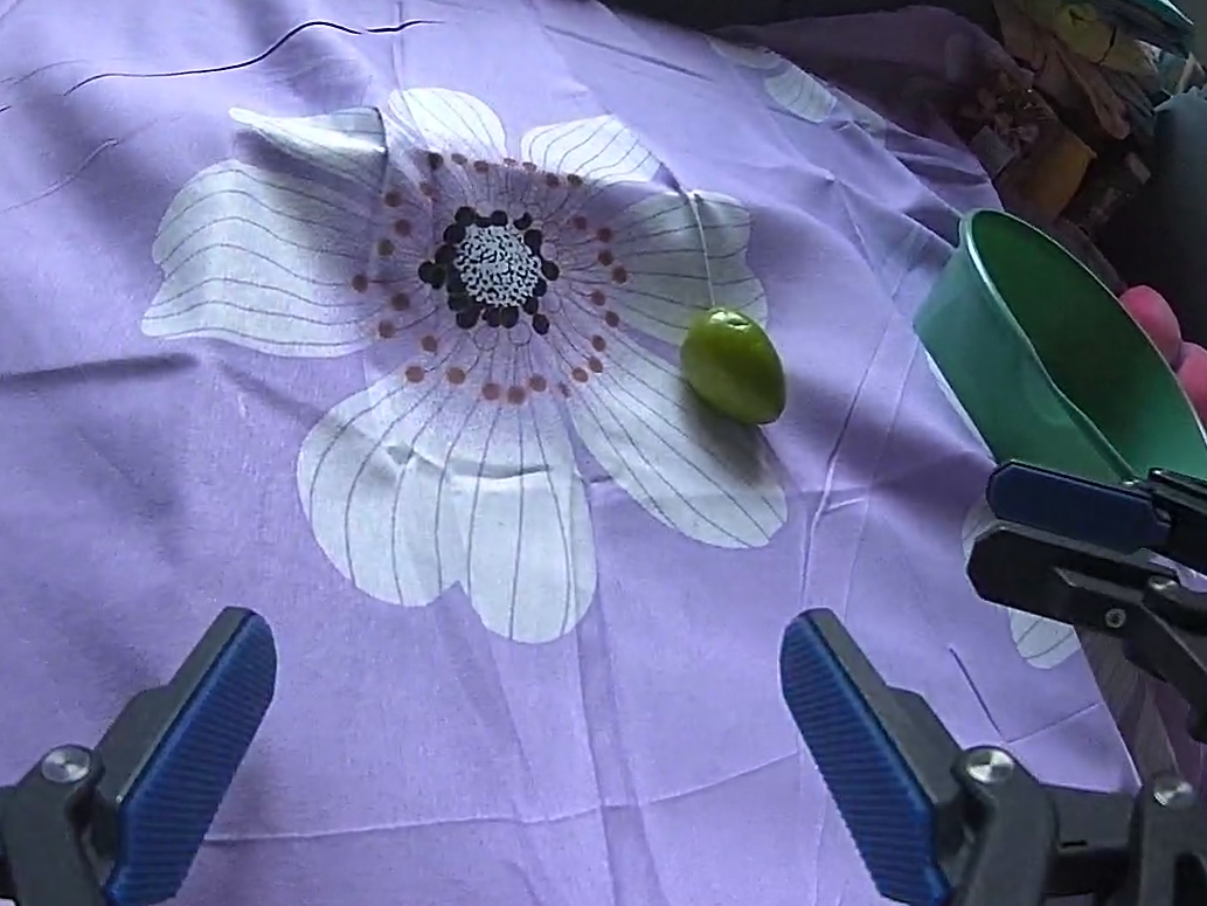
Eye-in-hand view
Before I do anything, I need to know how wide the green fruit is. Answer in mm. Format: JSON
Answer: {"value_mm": 44}
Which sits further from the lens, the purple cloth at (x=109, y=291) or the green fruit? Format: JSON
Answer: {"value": "green fruit"}
